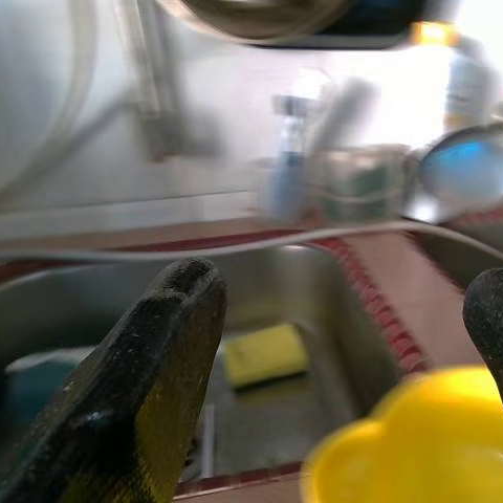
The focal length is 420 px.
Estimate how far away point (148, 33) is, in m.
0.47
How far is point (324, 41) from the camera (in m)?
0.50
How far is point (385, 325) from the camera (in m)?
0.34
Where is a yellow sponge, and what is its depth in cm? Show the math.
Pixel: (264, 351)
Endpoints: (225, 366), (303, 345)
Size in pixels = sqrt((303 - 225)^2 + (366 - 345)^2) = 81 px
Actual size: about 9.7 cm
Depth = focal length * actual size / size in pixels = 420 * 9.7 / 81 = 50.3 cm
